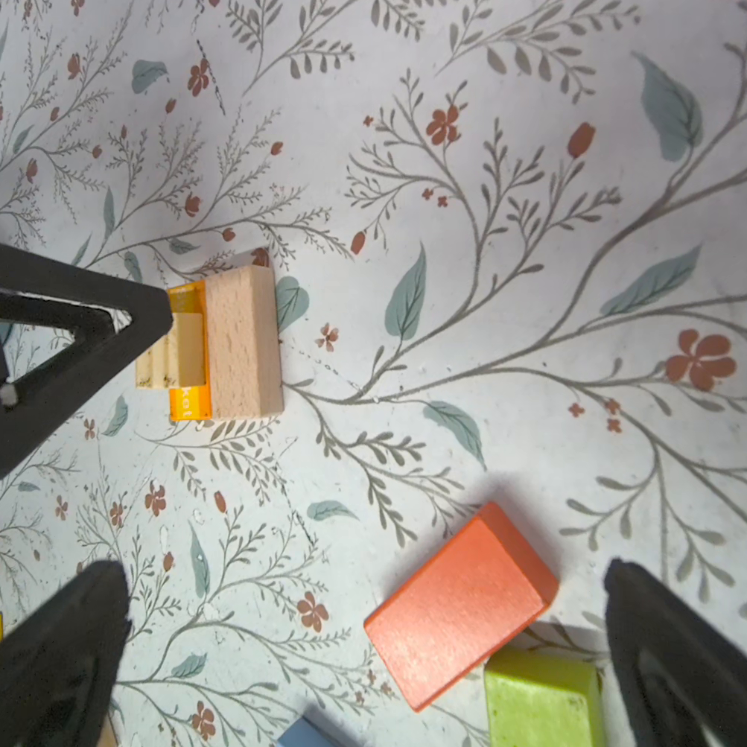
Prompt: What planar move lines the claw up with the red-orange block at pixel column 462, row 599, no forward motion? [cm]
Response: Go 3.1 centimetres right and 5.7 centimetres down.

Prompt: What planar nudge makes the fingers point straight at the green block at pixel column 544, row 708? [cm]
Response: Move 5.1 centimetres right and 7.1 centimetres down to align with the green block at pixel column 544, row 708.

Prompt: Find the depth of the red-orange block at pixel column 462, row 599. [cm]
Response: 15.4 centimetres.

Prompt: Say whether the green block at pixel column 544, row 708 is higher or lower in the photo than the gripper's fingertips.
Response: In the photo, the green block at pixel column 544, row 708 appears lower than the gripper's fingertips.

